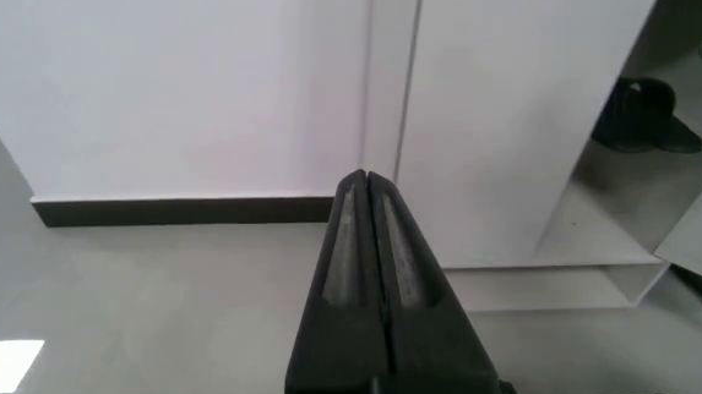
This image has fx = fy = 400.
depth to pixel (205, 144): 598 millimeters
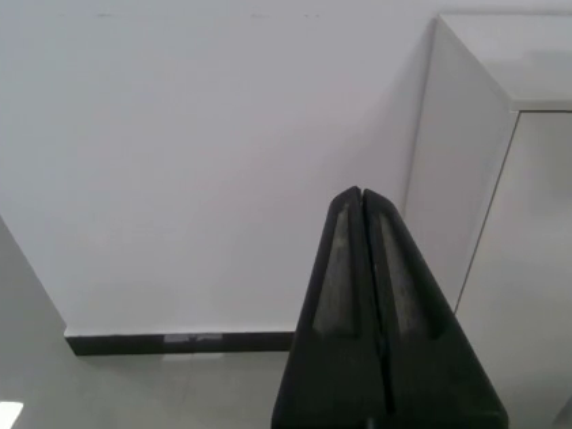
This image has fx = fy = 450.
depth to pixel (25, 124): 543 millimeters
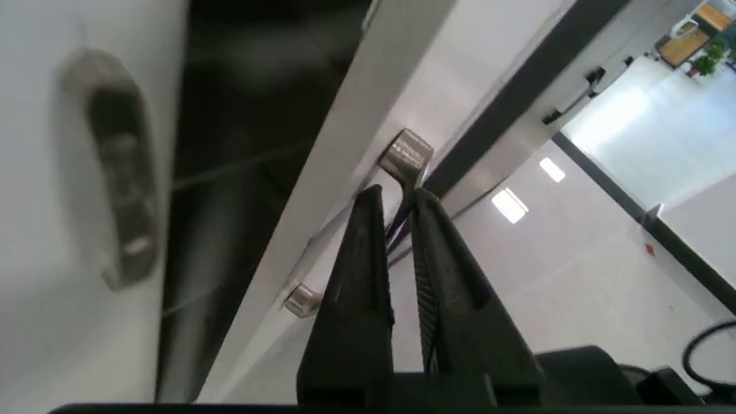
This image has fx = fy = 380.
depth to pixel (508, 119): 464 millimeters
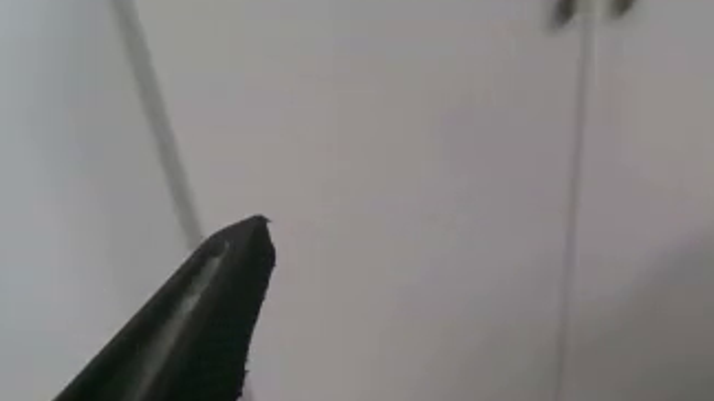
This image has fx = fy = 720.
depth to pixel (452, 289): 397 millimeters
